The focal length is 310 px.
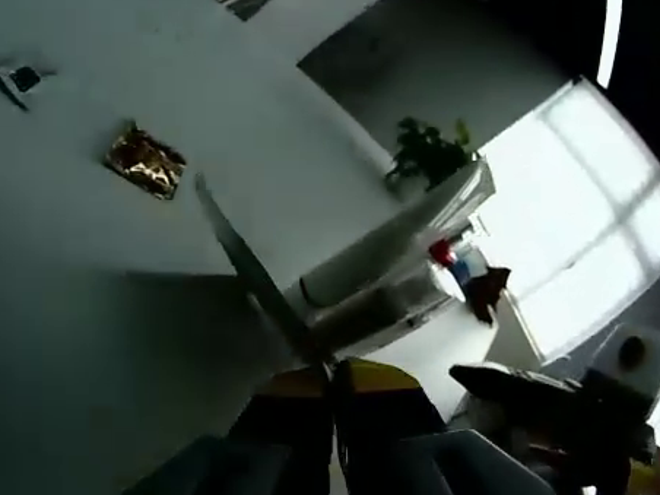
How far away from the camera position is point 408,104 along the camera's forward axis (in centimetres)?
266.4

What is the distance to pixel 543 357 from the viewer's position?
1.811 metres

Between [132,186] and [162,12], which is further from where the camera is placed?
[162,12]

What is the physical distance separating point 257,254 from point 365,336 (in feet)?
0.380

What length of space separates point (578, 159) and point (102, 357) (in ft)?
9.386

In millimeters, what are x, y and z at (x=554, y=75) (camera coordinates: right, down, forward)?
(2085, -1521, 1952)

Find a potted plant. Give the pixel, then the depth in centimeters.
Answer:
(431, 146), 94.4 centimeters

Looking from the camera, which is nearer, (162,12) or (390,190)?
(162,12)

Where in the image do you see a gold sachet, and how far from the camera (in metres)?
[143, 158], 0.201 metres

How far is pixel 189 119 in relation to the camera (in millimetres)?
281

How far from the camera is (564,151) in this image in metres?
1.932

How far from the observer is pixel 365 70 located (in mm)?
2903

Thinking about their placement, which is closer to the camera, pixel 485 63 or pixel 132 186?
pixel 132 186

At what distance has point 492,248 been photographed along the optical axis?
222.1 cm

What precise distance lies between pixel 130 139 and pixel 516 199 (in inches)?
101.62

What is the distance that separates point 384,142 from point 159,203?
2815 millimetres

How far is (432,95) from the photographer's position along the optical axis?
100.33 inches

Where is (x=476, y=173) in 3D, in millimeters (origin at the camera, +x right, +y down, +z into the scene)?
(87, -42, 164)

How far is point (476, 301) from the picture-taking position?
1084 mm
